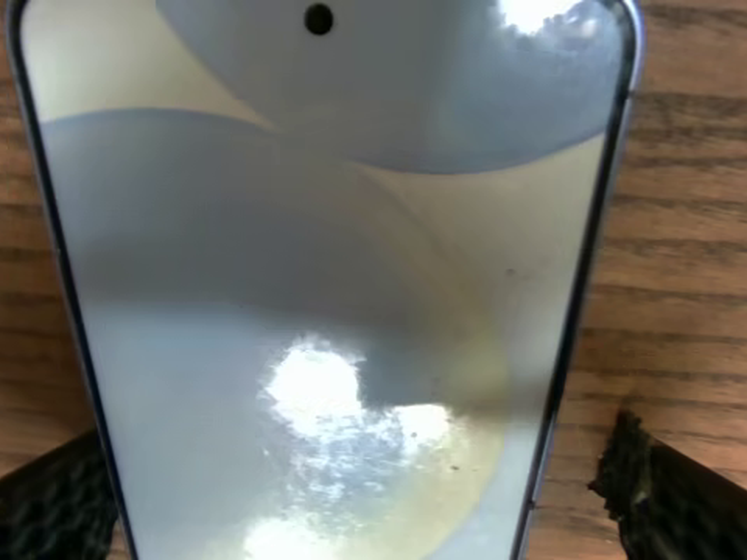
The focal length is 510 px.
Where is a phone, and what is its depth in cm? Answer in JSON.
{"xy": [326, 165], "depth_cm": 7.3}
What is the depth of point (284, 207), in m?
0.07
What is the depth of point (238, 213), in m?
0.07
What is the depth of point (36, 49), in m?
0.07
